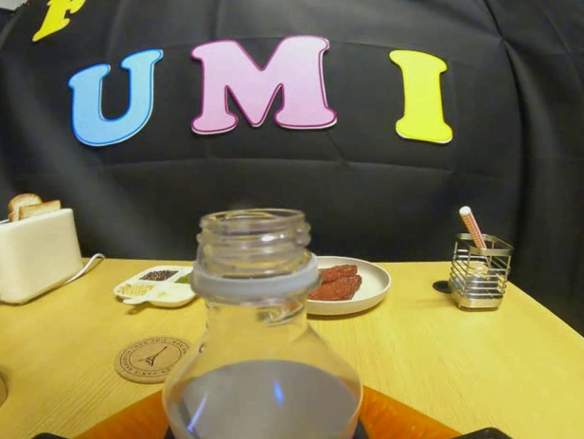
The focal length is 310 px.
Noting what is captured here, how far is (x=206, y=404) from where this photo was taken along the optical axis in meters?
0.073

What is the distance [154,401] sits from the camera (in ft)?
0.326

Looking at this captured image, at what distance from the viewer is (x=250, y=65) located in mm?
689

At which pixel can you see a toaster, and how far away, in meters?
(28, 255), 0.409 meters

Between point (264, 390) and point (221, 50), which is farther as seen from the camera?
point (221, 50)

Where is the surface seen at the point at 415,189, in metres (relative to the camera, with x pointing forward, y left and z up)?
(0.720, -0.302, 0.091)

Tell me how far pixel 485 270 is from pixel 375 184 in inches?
15.18

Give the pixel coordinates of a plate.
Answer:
(375, 283)

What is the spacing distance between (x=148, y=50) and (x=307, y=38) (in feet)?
1.428

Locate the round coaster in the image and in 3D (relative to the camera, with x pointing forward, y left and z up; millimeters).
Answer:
(150, 359), at (263, 144, -162)

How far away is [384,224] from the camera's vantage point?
2.407 ft

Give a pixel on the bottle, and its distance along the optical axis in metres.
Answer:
(262, 393), 0.074 metres

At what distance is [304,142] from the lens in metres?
0.713

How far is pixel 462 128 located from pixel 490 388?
71.8cm

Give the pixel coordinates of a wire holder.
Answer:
(480, 272)

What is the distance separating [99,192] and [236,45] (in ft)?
1.910

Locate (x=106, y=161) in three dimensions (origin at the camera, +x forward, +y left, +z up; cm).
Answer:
(73.1, 50.1, 19.8)

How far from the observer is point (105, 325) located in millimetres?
339

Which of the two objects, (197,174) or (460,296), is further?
(197,174)

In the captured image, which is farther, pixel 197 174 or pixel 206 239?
pixel 197 174

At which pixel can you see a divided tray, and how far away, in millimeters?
[156, 285], 474 millimeters

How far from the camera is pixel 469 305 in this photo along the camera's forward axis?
380 millimetres

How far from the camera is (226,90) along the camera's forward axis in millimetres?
699
